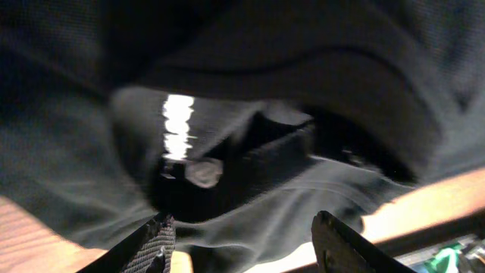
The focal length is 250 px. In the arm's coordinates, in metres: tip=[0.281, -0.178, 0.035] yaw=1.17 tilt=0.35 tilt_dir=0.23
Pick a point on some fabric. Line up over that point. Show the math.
Fabric: pixel (366, 67)
Where the gripper would land: (227, 156)
Offset right in the image ~ 0.058 m
Offset up in the image ~ 0.043 m
Image right, in the arm's axes = (cos(yaw), sin(yaw)) = (cos(1.17), sin(1.17)) = (0.390, 0.921)
Image up, in the arm's axes = (-sin(yaw), cos(yaw)) = (-0.921, 0.390)
Move = offset right * image right + offset up * image up = 0.058 * (0.390, 0.921) + 0.043 * (-0.921, 0.390) = (-0.017, 0.070) m
Goal = tip + move = (0.281, -0.178) + (-0.017, 0.070) = (0.264, -0.108) m
Distance to move = sqrt((-0.017)**2 + 0.070**2) = 0.072 m
Lined up before the move (within 0.02 m)? 0.072 >= 0.02, so no
